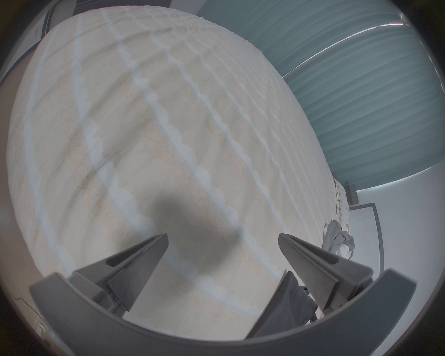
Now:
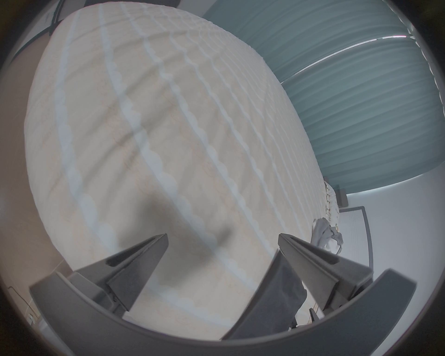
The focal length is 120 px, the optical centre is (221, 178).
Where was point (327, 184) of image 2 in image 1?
[336, 181]
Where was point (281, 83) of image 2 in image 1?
[284, 76]
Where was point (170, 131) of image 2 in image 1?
[143, 158]
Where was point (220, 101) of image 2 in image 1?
[213, 105]
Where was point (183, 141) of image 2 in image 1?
[161, 168]
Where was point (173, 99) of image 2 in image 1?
[148, 111]
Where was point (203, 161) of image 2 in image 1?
[190, 190]
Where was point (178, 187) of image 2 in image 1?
[158, 231]
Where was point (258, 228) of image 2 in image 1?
[263, 255]
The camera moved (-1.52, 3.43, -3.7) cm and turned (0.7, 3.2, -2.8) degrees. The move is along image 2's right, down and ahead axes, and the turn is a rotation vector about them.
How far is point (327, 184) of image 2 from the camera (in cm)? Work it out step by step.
In image 1: (336, 181)
Lens distortion: too large to triangulate
Estimated depth ≈ 108.9 cm
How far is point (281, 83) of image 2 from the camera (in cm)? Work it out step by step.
In image 1: (284, 76)
Lens distortion: too large to triangulate
Estimated depth ≈ 105.4 cm
